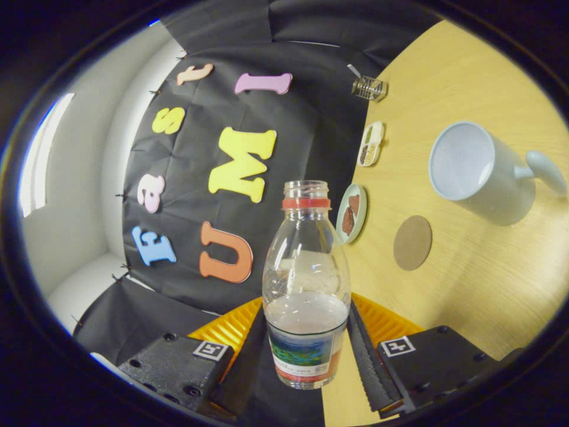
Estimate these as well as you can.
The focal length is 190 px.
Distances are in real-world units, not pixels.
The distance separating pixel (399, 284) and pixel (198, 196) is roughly 35.8 in.
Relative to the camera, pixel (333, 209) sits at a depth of 30.2 in.
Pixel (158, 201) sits 37.6 in from the camera.
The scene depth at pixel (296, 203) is 4.2 in.
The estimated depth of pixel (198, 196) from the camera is 35.1 in.
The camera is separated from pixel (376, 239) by 16.1 in.
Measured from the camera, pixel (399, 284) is 10.7 in away.
